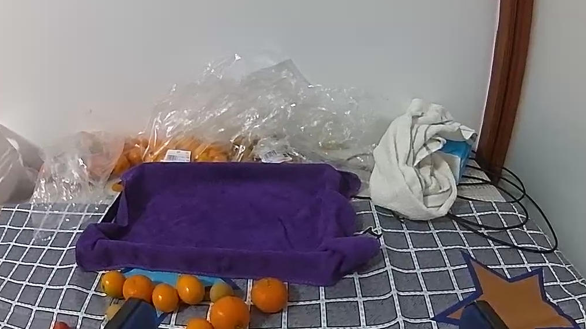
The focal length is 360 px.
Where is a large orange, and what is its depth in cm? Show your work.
Pixel: (230, 316)
Endpoints: (208, 315), (250, 315)
Apparent size = 250 - 208 = 42 px
True size ~ 4.3 cm
Distance = focal length * true size / apparent size = 360 * 4.3 / 42 = 36.9 cm
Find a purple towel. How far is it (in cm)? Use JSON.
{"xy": [214, 219], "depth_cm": 50.8}
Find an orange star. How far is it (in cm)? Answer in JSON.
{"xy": [521, 303], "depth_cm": 37.1}
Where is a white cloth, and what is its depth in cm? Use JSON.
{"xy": [414, 180], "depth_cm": 48.6}
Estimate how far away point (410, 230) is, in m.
0.496
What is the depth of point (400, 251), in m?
0.456
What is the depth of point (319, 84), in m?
0.664
